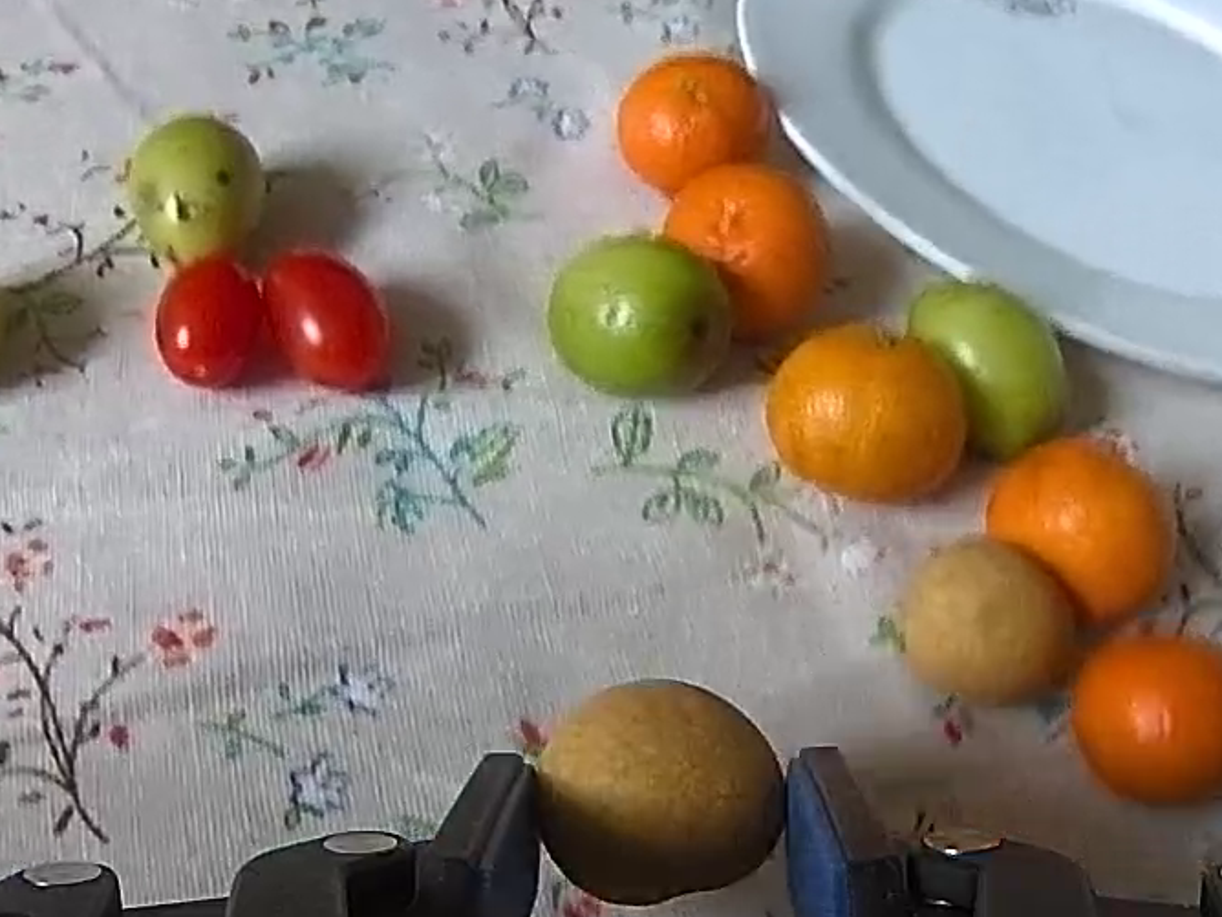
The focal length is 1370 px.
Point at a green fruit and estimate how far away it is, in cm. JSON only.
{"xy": [633, 310], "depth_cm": 23.5}
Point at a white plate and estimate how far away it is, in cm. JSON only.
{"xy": [1071, 112], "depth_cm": 33.5}
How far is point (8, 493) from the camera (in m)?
0.215
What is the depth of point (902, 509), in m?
0.243
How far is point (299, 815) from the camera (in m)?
0.188
